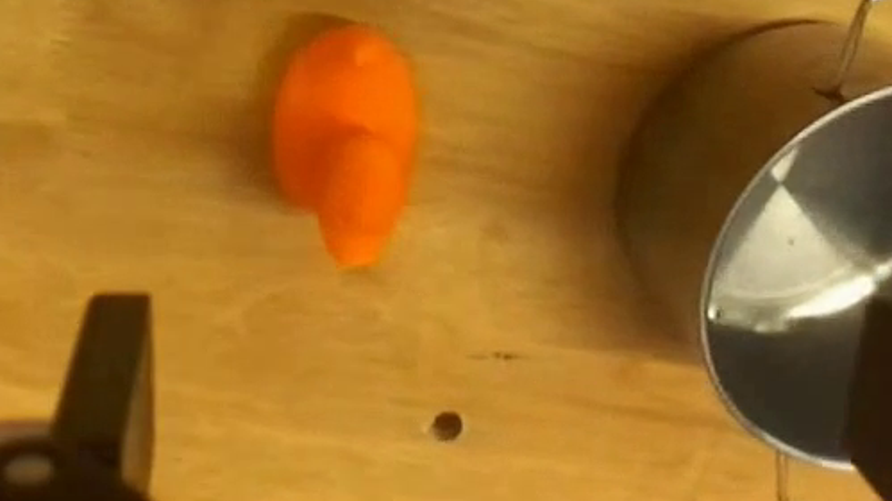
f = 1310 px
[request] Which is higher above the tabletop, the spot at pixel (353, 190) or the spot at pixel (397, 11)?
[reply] spot at pixel (353, 190)
